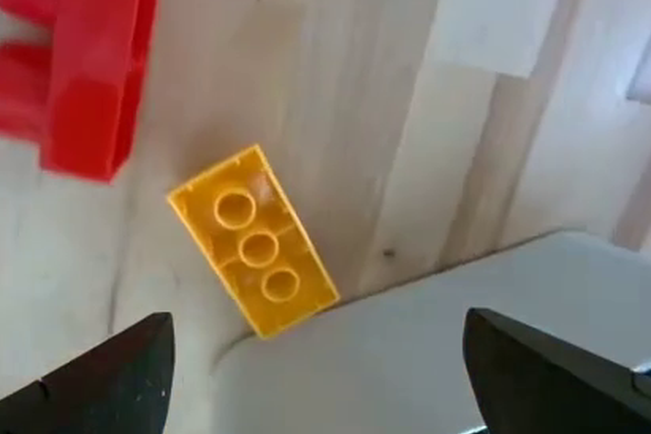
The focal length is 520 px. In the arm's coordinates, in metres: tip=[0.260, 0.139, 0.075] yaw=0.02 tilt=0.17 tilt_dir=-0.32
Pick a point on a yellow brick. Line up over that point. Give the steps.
Yellow brick: at (252, 241)
Spot straight below the gripper: (284, 229)
Offset right in the picture ≈ -0.010 m
Offset up in the picture ≈ -0.004 m
Picture right, in the arm's axes = (cos(yaw), sin(yaw)) = (cos(0.02), sin(0.02)) = (1.000, 0.020)
Picture up, in the arm's axes = (-sin(yaw), cos(yaw)) = (-0.020, 1.000)
Move = offset right · picture right + offset up · picture up = -0.010 · (1.000, 0.020) + (-0.004) · (-0.020, 1.000) = (-0.010, -0.004) m
Goal = tip + move = (0.260, 0.139) + (-0.010, -0.004) = (0.250, 0.135) m
Length of the move = √((-0.010)² + (-0.004)²) = 0.011 m
Lined up before moving (within 0.02 m)? 0.011 < 0.02, so yes
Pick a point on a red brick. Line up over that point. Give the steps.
Red brick: at (72, 65)
Spot straight below the gripper: (284, 229)
Offset right in the picture ≈ -0.054 m
Offset up in the picture ≈ 0.052 m
Picture right, in the arm's axes = (cos(yaw), sin(yaw)) = (cos(0.02), sin(0.02)) = (1.000, 0.020)
Picture up, in the arm's axes = (-sin(yaw), cos(yaw)) = (-0.020, 1.000)
Move = offset right · picture right + offset up · picture up = -0.054 · (1.000, 0.020) + 0.052 · (-0.020, 1.000) = (-0.055, 0.051) m
Goal = tip + move = (0.260, 0.139) + (-0.055, 0.051) = (0.205, 0.190) m
Length of the move = √((-0.055)² + 0.051²) = 0.075 m
Lined up before moving (within 0.02 m)? 0.075 ≥ 0.02, so no
